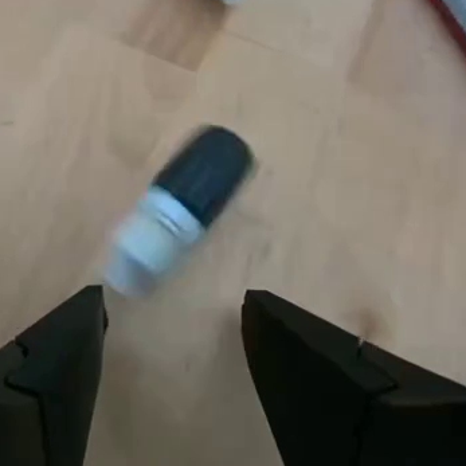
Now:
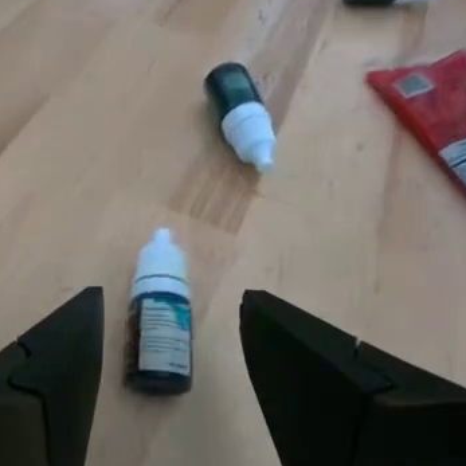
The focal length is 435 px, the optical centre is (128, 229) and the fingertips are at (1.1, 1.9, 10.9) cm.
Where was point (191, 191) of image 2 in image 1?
[149, 24]
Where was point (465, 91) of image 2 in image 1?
out of view
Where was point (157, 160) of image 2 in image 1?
out of view
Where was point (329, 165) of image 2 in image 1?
out of view
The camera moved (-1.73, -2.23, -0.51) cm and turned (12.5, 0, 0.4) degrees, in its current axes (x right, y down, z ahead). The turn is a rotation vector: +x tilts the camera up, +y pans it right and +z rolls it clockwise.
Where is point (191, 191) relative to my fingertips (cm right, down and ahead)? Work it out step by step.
In image 1: (149, 24)
Lens distortion: small
With the camera's turn undone = (149, 24) rotated by (-12.5, 0, -0.4) degrees = (146, 131)
Shift in y = 131 − 191 = -60 px
Pixels from centre = 131 − 229 = -98 px
Depth = (focal length × move down − pixels from centre × move ahead) / shift = (435 × (-2.23) − (-98) × (-0.51)) / (-60) = (-970.05 − 49.98) / (-60) = -1020.03 / (-60) = 17.0 cm
Right of the camera = (x − centre x) × depth / focal length = (191 − 128) × 17.0 / 435 = 2.5 cm
Down from the camera = (y − centre y) × depth / focal length = (191 − 229) × 17.0 / 435 = -1.5 cm
From the fingertips = (right, down, depth) − fingertips = (2.5, -1.5, 17.0) − (1.1, 1.9, 10.9) = (1.4, -3.4, 6.1) cm
Between the fingers? no
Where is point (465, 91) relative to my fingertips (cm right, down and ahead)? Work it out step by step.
In image 1: out of view, so can't triangulate
Depth by eye ≈ 18.7 cm
Right of the camera ≈ 14.7 cm
Down from the camera ≈ -6.0 cm
From the fingertips = (right, down, depth) − fingertips = (14.7, -6.0, 18.7) − (1.1, 1.9, 10.9) = (13.6, -7.9, 7.8) cm
Between the fingers? no
